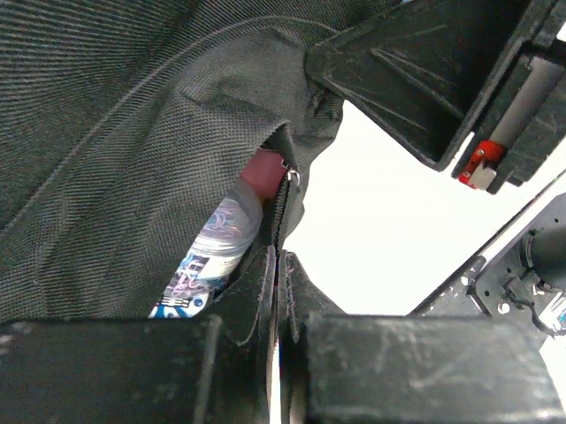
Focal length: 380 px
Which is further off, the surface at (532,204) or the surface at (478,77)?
surface at (532,204)
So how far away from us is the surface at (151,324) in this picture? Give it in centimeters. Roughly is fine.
3
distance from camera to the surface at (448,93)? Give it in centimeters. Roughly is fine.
14
